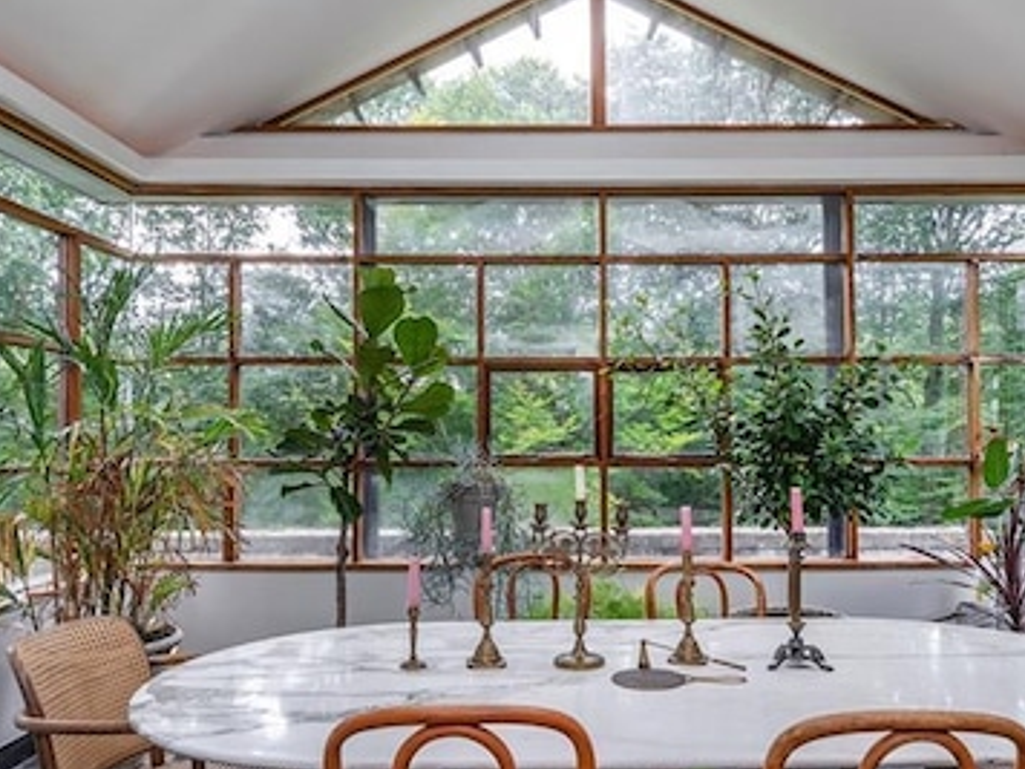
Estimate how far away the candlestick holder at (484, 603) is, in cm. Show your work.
Edges: (480, 555), (492, 669)
Actual span ≈ 28.5 cm
Span in pixels = sqrt((492 - 480)^2 + (669 - 555)^2) = 115 px
Focal length ≈ 830 px
Distance from the camera = focal length * actual span / span in pixels = 830 * 28.5 / 115 = 205.7 cm
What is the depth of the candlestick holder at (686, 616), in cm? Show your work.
Edges: (688, 551), (688, 668)
Actual span ≈ 29.9 cm
Span in pixels = 668 - 551 = 117 px
Distance from the camera = focal length * actual span / span in pixels = 830 * 29.9 / 117 = 212.1 cm
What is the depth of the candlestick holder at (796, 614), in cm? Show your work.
Edges: (802, 529), (798, 669)
Actual span ≈ 35.2 cm
Span in pixels = sqrt((802 - 798)^2 + (669 - 529)^2) = 140 px
Distance from the camera = focal length * actual span / span in pixels = 830 * 35.2 / 140 = 208.7 cm
